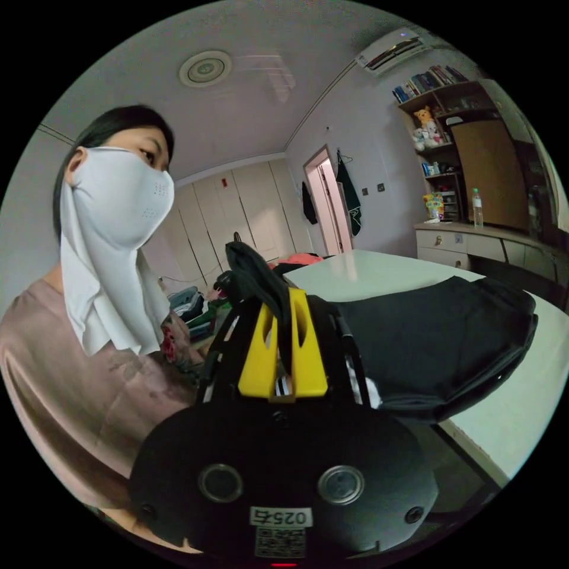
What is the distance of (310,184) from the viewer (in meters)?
3.27

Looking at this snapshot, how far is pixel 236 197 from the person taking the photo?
355.0 centimetres

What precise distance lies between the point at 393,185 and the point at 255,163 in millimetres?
3312

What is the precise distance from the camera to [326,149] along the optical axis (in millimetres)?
2317

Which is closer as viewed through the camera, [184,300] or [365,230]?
[184,300]

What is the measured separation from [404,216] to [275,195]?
307.1cm

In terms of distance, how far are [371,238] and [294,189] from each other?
2515 millimetres

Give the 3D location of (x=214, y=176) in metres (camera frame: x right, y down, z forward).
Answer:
(-1.759, -2.729, 3.265)

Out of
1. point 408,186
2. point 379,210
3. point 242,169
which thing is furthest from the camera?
point 242,169

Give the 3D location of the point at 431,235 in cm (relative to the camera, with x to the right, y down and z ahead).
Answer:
(124.4, -47.5, 107.5)

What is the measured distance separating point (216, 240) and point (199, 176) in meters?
1.68

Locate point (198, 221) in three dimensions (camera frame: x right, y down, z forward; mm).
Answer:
(-2088, -1618, 3443)

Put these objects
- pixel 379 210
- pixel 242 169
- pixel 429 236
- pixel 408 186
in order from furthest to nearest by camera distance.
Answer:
1. pixel 242 169
2. pixel 379 210
3. pixel 408 186
4. pixel 429 236

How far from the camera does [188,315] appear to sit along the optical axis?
3.705ft

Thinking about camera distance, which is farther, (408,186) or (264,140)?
(264,140)

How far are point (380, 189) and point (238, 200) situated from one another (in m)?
3.09

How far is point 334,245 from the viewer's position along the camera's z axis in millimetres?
3954

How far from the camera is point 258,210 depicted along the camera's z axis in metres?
3.80

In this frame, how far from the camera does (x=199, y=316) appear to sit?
1.15 metres

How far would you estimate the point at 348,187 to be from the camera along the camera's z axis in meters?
2.38

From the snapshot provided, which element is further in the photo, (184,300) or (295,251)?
(295,251)

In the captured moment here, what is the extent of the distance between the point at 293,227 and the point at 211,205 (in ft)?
6.94

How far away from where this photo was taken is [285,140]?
297.1cm
